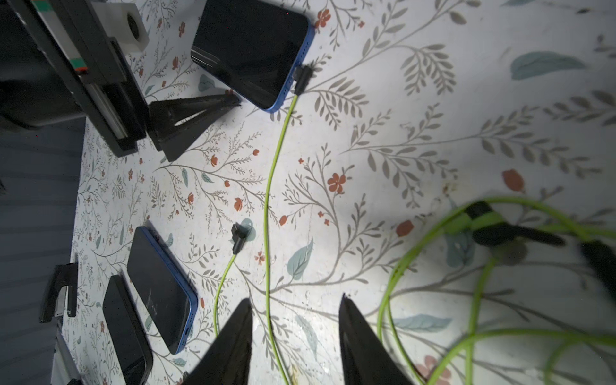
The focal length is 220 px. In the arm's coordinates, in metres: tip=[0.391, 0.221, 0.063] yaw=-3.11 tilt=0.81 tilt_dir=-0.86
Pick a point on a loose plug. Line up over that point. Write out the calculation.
Loose plug: pixel (238, 236)
Going straight down, the gripper lands at: (299, 312)
Gap right in the image ≈ -0.090 m
Gap up in the image ≈ 0.025 m
Image right, in the arm's axes = (cos(yaw), sin(yaw)) = (cos(-3.11), sin(-3.11)) = (-1.000, -0.032)
Image up, in the arm's axes = (-sin(yaw), cos(yaw)) = (0.032, -1.000)
Move = gap right × image right + gap up × image up = -0.090 × (-1.000, -0.032) + 0.025 × (0.032, -1.000) = (0.091, -0.022) m
Goal = tip + move = (0.391, 0.221) + (0.091, -0.022) = (0.482, 0.199) m
Distance to move = √(0.091² + (-0.022)²) = 0.094 m
Lined up before the move (within 0.02 m)? 0.094 ≥ 0.02, so no
